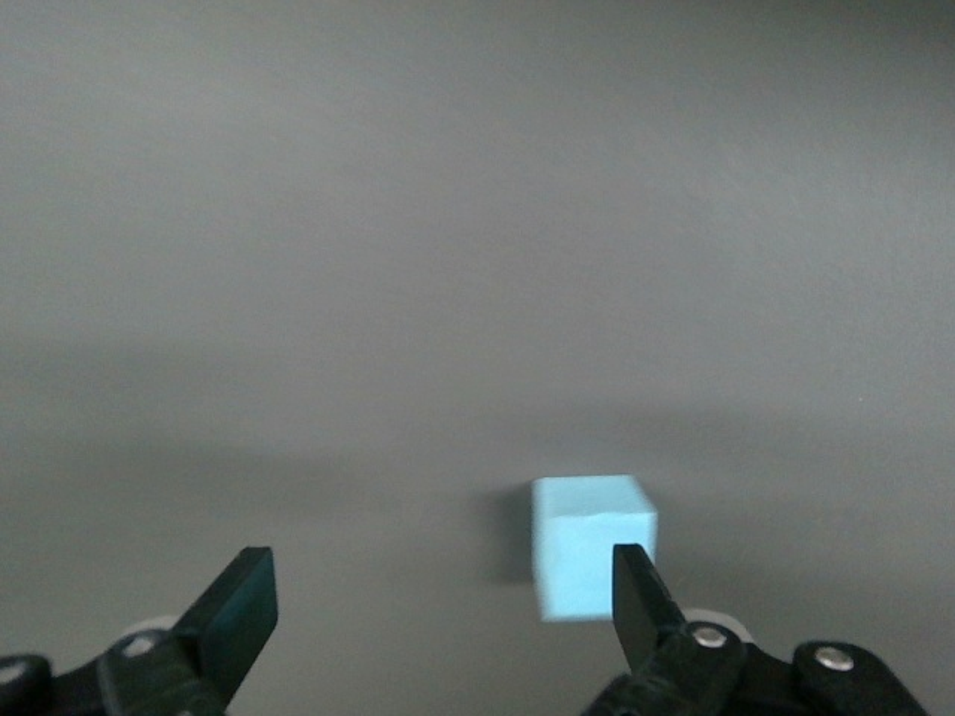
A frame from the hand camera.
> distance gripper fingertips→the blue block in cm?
Around 16.1 cm, I'd say.
